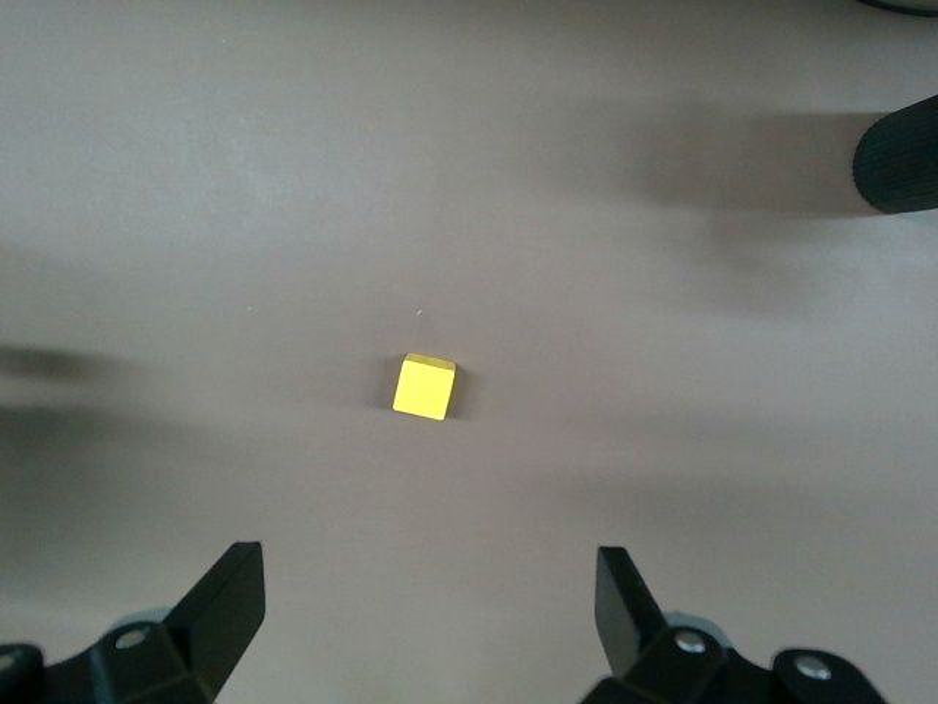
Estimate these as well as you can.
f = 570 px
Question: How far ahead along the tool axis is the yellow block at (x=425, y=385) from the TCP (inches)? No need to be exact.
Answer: That'd be 15 inches.

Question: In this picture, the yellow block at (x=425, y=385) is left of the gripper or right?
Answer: The yellow block at (x=425, y=385)? left.

